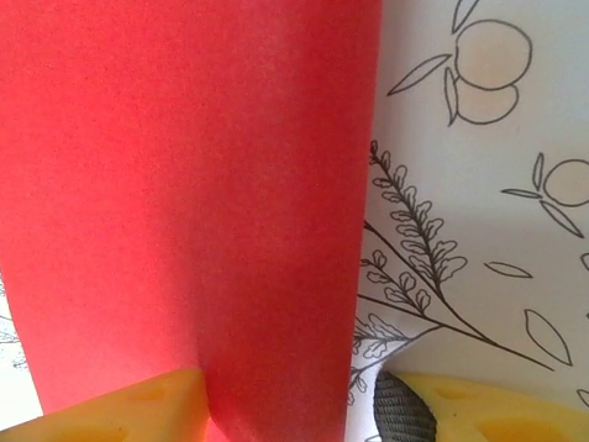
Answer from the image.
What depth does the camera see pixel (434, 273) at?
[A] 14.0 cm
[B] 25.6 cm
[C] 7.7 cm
[C] 7.7 cm
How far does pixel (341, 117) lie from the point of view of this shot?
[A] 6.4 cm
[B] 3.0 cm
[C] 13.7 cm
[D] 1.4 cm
[A] 6.4 cm
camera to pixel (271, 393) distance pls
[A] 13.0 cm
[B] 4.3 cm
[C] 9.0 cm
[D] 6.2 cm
[C] 9.0 cm
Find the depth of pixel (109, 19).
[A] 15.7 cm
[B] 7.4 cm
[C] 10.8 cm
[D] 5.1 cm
[B] 7.4 cm
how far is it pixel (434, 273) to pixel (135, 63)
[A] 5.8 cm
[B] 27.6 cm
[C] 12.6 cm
[A] 5.8 cm
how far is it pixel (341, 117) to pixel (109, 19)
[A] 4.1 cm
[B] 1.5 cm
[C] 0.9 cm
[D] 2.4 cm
[A] 4.1 cm
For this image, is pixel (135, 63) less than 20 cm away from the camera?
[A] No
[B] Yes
[B] Yes
